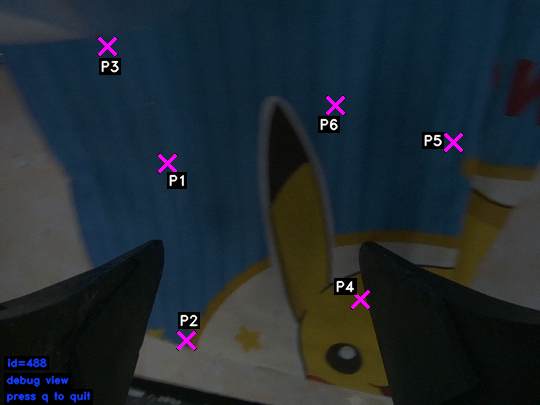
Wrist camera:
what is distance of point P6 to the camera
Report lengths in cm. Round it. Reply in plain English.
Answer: Relative to the camera, point P6 sits at a depth of 14 cm.
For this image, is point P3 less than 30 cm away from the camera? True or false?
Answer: True
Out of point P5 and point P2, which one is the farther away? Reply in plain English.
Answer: Of point P5 and point P2, the camera is farther from point P2.
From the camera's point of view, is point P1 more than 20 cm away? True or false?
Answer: False
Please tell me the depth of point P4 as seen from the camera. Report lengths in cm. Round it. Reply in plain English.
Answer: Relative to the camera, point P4 sits at a depth of 16 cm.
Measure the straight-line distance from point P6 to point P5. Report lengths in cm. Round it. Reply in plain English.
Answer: Taking depth into account, point P6 and point P5 are 5 cm apart.
